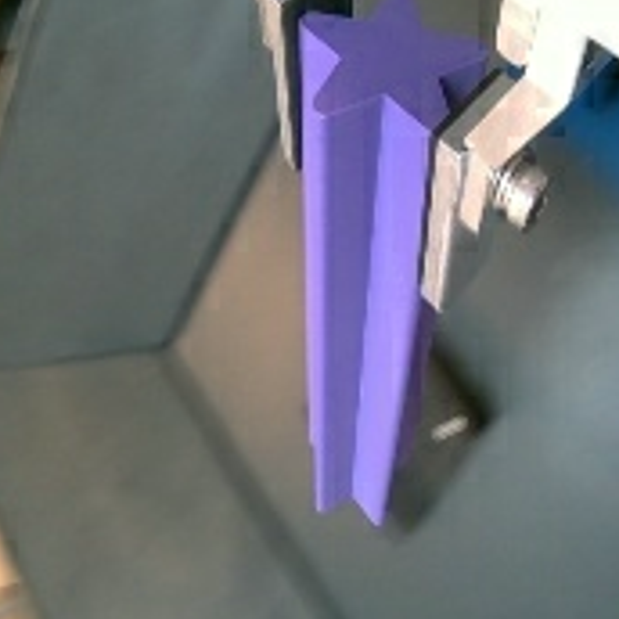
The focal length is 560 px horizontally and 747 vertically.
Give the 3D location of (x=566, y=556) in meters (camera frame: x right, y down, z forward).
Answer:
(0.199, 0.143, 0.417)

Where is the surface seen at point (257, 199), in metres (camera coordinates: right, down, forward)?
(-0.050, -0.081, 0.558)

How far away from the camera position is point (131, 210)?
0.562m

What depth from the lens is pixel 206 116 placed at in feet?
1.731

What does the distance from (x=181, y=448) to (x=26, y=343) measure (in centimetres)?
18.7

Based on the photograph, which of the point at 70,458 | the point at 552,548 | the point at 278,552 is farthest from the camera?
the point at 70,458

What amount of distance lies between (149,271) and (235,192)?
4.42 inches

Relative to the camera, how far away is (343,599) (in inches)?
20.83

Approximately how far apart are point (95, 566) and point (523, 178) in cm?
54.7

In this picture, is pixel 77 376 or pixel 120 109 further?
pixel 77 376

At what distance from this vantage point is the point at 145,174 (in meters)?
0.548

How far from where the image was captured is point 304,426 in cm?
54.1

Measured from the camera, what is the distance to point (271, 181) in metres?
0.548

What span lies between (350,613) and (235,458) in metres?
0.164

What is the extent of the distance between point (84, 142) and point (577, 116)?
42.3cm

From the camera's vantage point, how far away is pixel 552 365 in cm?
41.6

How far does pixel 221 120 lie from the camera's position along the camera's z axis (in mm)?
530

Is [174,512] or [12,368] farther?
[12,368]

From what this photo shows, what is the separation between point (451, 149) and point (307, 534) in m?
0.480

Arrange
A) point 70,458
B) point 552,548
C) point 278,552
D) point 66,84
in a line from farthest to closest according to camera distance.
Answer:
point 70,458 → point 278,552 → point 66,84 → point 552,548

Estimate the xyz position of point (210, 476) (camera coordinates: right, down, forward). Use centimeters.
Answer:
(-9.9, 12.7, 57.9)

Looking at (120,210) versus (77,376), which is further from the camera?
(77,376)

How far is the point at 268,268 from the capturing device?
1.823ft
